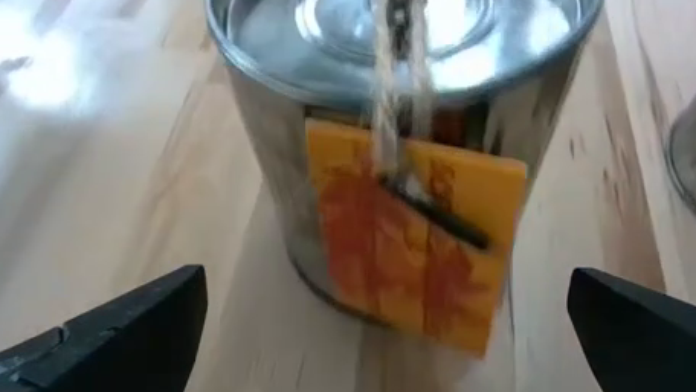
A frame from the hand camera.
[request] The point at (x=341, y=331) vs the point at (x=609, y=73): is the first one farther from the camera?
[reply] no
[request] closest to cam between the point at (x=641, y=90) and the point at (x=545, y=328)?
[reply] That would be the point at (x=545, y=328).
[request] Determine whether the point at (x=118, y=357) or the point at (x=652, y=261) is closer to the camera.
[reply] The nearer one is the point at (x=118, y=357).
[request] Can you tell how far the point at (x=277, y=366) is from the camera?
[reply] Depth: 14.3 cm.
